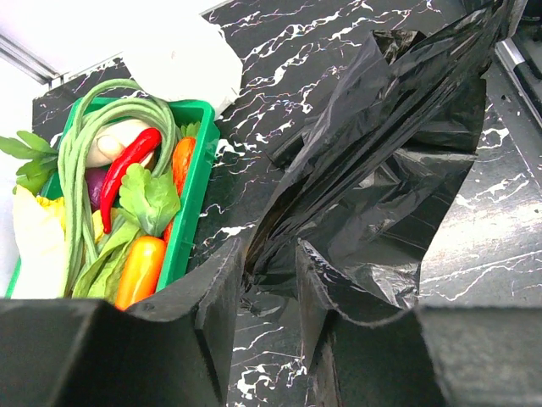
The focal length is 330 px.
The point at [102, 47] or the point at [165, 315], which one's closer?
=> The point at [165, 315].
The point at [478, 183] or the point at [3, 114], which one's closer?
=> The point at [478, 183].
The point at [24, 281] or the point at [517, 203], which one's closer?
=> The point at [517, 203].
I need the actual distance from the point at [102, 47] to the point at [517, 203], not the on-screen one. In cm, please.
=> 73.0 centimetres.
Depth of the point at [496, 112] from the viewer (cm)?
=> 39.1 centimetres.
